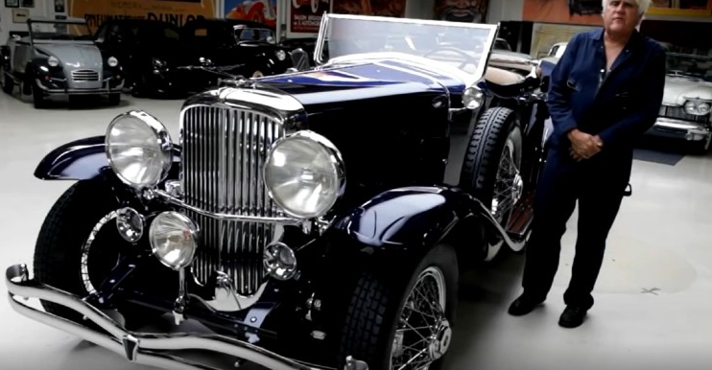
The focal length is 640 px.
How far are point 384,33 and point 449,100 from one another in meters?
0.75

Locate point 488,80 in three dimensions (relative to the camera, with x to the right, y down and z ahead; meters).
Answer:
(0.79, -0.62, 3.79)

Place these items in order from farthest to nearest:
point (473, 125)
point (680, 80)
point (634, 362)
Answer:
point (680, 80) > point (473, 125) > point (634, 362)

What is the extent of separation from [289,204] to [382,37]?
6.00 feet

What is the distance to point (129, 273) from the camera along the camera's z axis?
234 centimetres

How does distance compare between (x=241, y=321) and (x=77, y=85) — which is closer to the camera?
(x=241, y=321)

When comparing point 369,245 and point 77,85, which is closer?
point 369,245

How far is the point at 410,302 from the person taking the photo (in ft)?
7.00

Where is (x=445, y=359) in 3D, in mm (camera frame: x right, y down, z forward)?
(375, 732, 2671)

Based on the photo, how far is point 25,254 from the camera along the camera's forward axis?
3580 mm

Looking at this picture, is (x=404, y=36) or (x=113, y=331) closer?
(x=113, y=331)

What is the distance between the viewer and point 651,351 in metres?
2.87

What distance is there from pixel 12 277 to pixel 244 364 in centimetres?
86

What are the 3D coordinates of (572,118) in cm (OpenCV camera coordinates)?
(95, -29, 282)

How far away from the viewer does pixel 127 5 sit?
40.4 ft

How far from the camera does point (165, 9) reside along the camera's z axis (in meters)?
13.0

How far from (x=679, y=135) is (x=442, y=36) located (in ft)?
17.6

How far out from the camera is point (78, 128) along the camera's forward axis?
7.29 metres

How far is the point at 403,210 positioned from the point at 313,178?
31 centimetres

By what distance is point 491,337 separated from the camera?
2903 millimetres

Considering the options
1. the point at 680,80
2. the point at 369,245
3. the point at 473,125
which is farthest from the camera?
the point at 680,80

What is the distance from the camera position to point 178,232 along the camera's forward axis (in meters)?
2.15

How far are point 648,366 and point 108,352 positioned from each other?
2.27 metres
